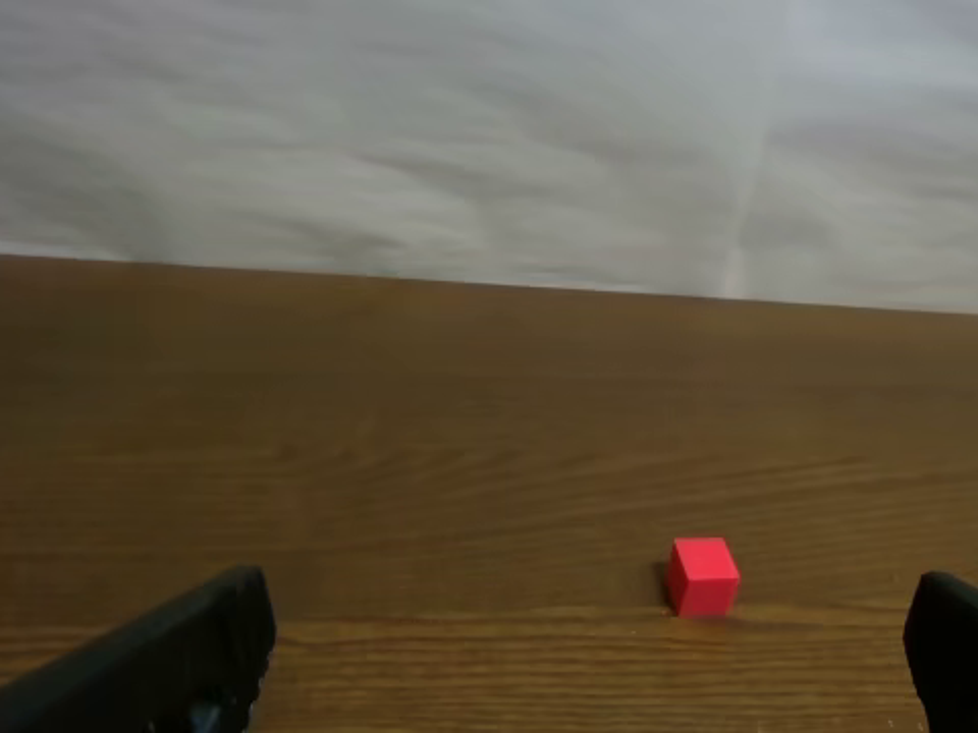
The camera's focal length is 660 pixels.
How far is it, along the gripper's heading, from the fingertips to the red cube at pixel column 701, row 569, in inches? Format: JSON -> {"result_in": 6.7}
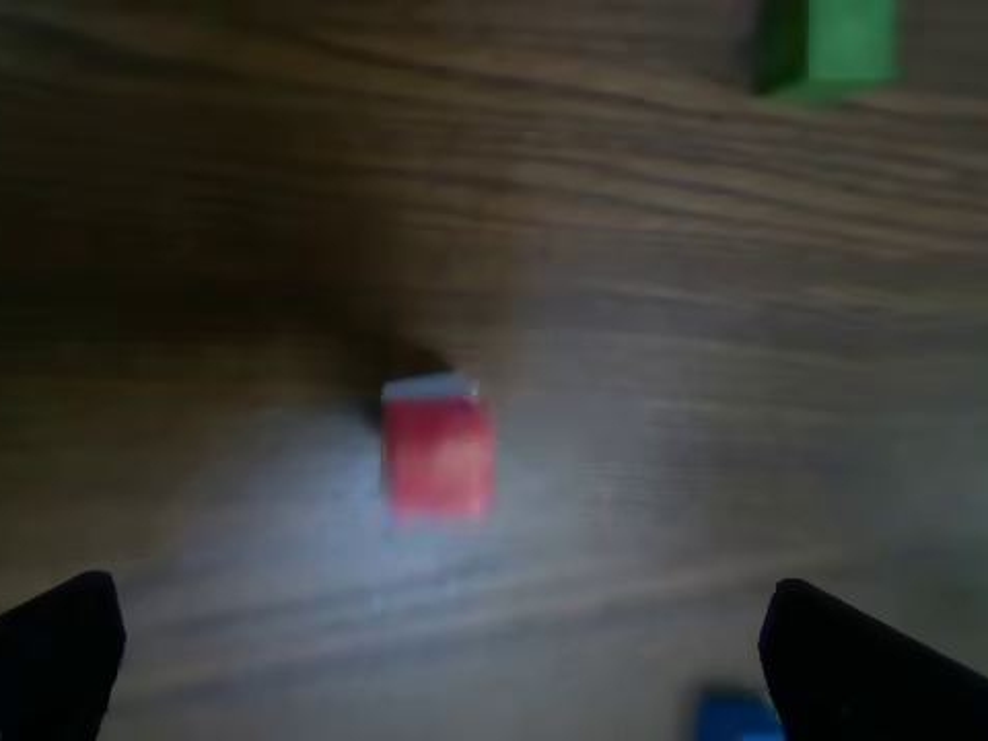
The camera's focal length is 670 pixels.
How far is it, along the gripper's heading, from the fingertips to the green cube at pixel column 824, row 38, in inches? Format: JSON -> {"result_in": 6.2}
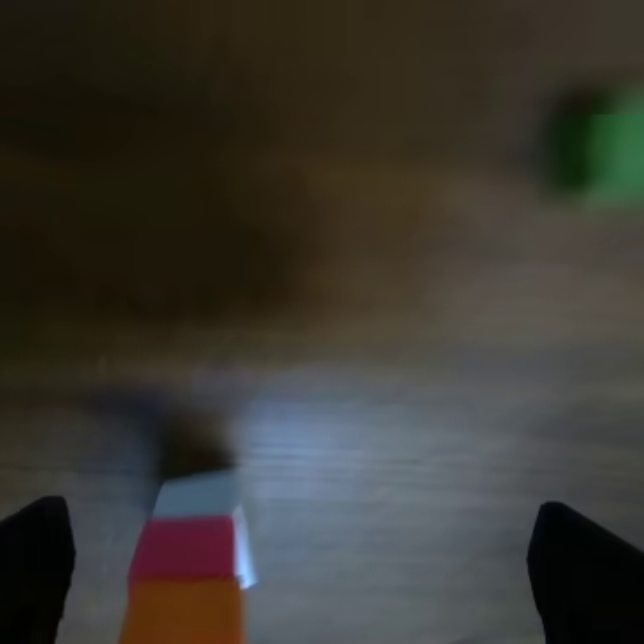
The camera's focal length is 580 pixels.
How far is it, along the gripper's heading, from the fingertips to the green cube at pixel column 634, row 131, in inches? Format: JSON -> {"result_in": 3.9}
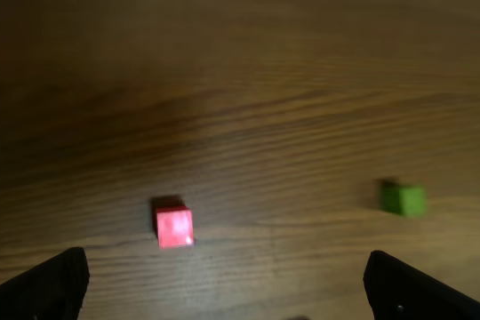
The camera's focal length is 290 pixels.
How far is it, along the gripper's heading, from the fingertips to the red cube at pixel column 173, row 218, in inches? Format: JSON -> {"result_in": 4.4}
